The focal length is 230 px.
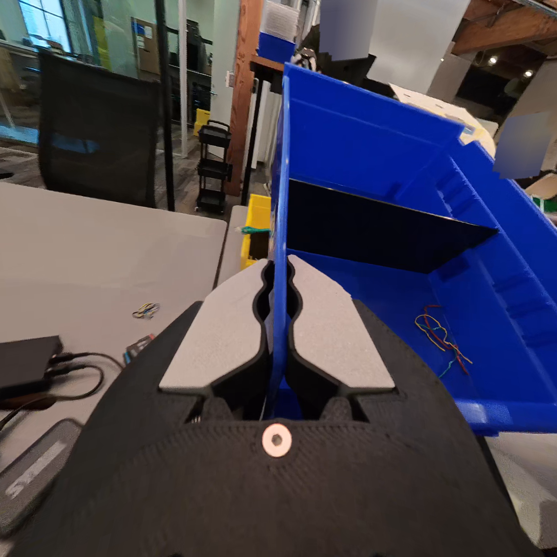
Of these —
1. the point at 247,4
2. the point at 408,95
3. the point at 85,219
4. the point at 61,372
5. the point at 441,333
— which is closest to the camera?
the point at 441,333

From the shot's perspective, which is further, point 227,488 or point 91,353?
point 91,353

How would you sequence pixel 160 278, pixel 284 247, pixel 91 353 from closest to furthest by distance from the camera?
1. pixel 284 247
2. pixel 91 353
3. pixel 160 278

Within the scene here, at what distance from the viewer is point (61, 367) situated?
30.0cm

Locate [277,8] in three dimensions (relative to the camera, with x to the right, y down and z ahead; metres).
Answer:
(-0.007, -1.413, 1.223)

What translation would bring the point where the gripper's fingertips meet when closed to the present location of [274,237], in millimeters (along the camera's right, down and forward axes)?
(-3, -16, 9)

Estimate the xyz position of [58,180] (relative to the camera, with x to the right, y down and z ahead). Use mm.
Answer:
(-843, -374, 895)

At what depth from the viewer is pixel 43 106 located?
2.716 feet

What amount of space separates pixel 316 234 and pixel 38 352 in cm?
37.9

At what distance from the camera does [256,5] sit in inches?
76.02

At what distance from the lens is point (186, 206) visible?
2323 mm

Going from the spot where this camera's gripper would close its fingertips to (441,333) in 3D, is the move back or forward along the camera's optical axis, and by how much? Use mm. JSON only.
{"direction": "forward", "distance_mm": 79}

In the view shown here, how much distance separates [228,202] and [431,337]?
8.767 ft

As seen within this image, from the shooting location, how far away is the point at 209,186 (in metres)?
2.921

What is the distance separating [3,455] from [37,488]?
10.4 centimetres

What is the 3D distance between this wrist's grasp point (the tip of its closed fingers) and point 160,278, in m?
0.432

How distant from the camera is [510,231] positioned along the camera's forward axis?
0.197 meters

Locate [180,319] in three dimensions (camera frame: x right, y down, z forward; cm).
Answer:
(-3.6, 1.5, 8.5)

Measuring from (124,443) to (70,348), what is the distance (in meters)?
0.400

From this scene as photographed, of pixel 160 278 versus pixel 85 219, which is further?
pixel 85 219

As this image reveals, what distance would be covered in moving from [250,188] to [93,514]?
11.313ft

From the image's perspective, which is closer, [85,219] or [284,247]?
[284,247]

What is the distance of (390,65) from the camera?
3701mm

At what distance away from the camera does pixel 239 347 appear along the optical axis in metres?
0.074

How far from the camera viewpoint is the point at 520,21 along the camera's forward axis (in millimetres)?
4246

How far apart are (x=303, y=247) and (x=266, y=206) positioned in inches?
14.70

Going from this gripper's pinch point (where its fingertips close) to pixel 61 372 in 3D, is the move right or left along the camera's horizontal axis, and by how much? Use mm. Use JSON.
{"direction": "left", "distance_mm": 281}
